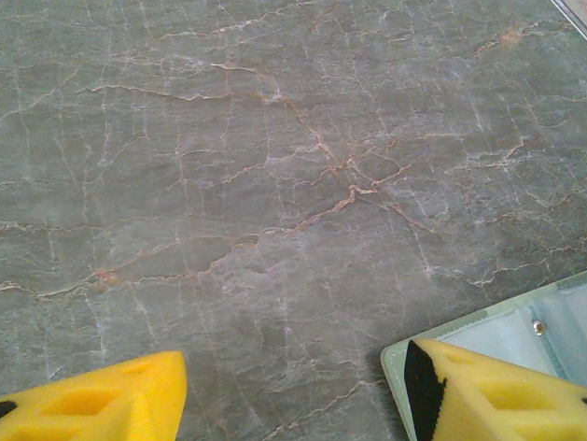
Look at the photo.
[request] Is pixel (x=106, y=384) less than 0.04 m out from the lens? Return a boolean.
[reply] false
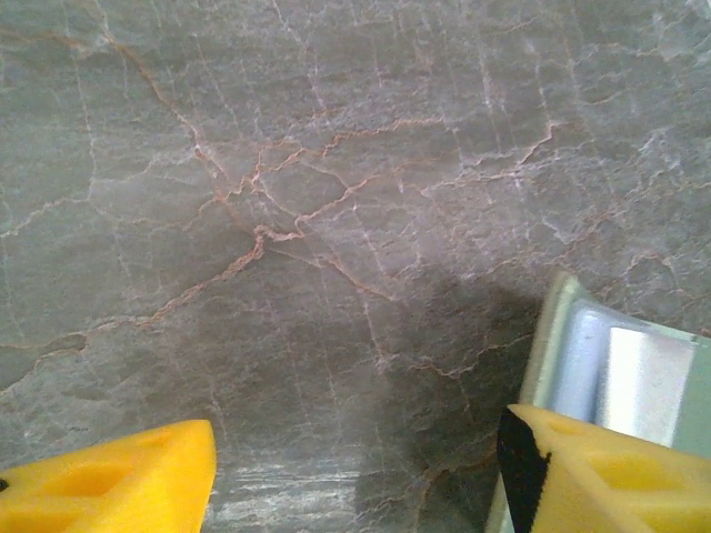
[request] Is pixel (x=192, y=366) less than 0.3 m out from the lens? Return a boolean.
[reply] true
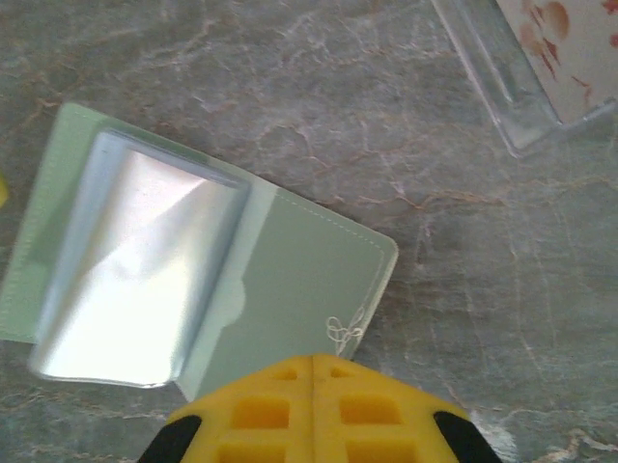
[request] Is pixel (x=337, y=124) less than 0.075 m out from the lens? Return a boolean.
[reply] false
